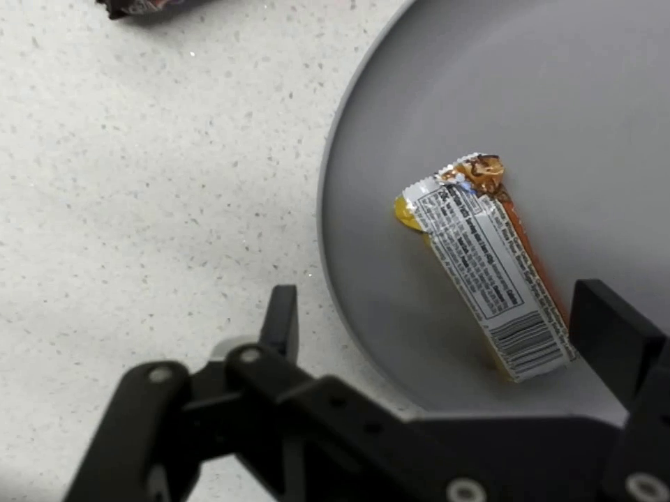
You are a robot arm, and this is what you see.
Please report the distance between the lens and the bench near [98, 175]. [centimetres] Its depth is about 25.0 centimetres.
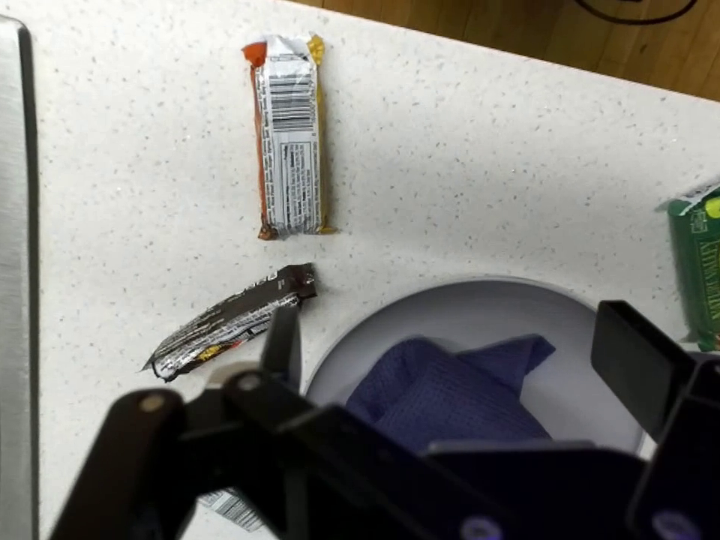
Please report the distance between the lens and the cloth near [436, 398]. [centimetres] Its depth is about 35.7 centimetres.
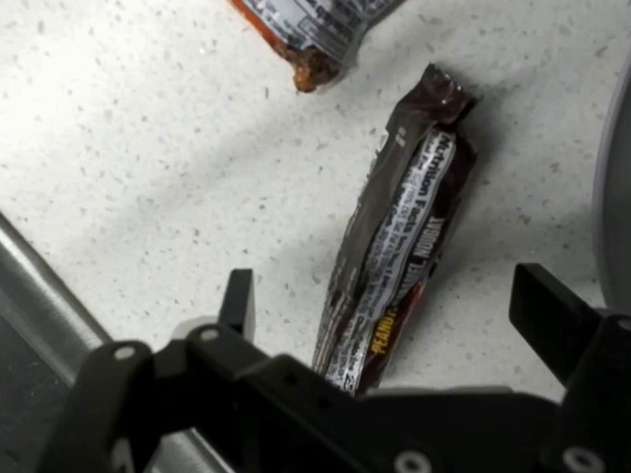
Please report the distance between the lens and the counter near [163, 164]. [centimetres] Its depth is about 18.4 centimetres.
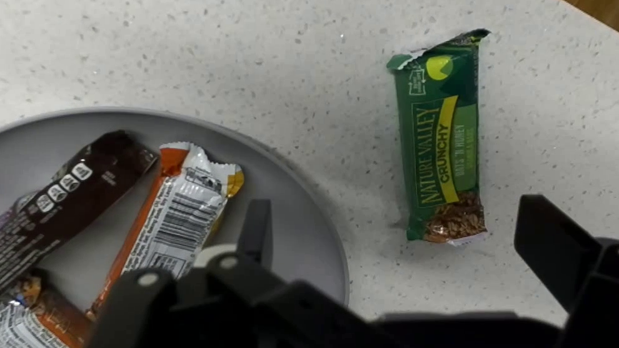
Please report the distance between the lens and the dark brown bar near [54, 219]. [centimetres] Its depth is about 23.0 centimetres.
